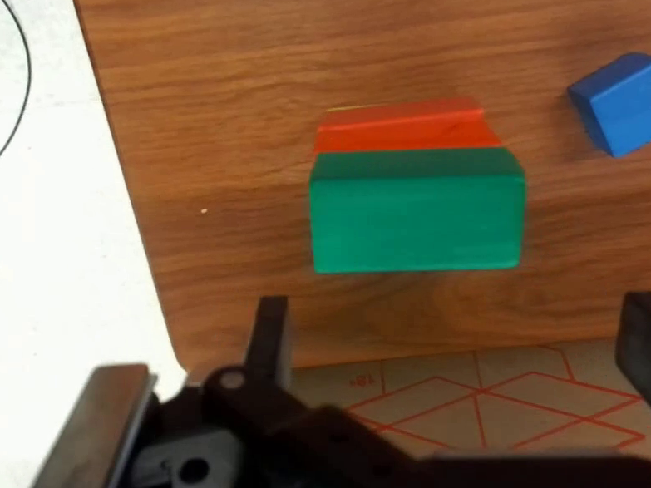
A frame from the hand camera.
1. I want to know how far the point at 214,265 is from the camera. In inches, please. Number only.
12.4
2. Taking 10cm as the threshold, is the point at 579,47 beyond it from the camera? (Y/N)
Y
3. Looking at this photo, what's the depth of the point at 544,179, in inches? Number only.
11.1
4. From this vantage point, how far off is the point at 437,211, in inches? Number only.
6.8
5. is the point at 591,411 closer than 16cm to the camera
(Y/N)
N
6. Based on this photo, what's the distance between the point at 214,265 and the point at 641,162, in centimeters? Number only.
21.2
